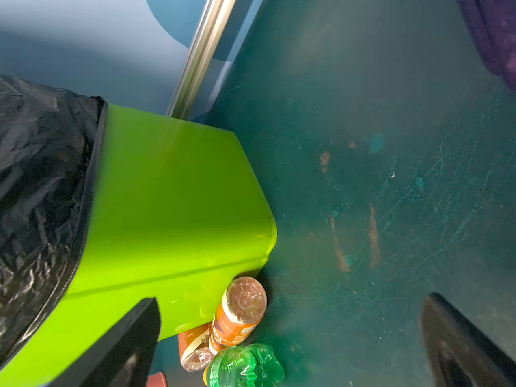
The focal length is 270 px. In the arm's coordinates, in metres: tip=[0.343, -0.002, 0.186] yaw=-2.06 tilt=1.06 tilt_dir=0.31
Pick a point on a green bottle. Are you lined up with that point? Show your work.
Green bottle: pixel (245, 372)
Where the gripper would land, going straight down: (465, 256)
Gap right in the image ≈ -0.226 m
Gap up in the image ≈ -0.142 m
Image right, in the arm's axes = (cos(yaw), sin(yaw)) = (cos(-2.06), sin(-2.06)) = (-0.470, -0.883)
Image up, in the arm's axes = (-sin(yaw), cos(yaw)) = (0.883, -0.470)
Move = gap right * image right + gap up * image up = -0.226 * (-0.470, -0.883) + (-0.142) * (0.883, -0.470) = (-0.019, 0.266) m
Target = tip + move = (0.343, -0.002) + (-0.019, 0.266) = (0.324, 0.264) m
Length of the move = sqrt((-0.019)^2 + 0.266^2) = 0.267 m
Lined up (within 0.02 m)? 0.267 >= 0.02, so no
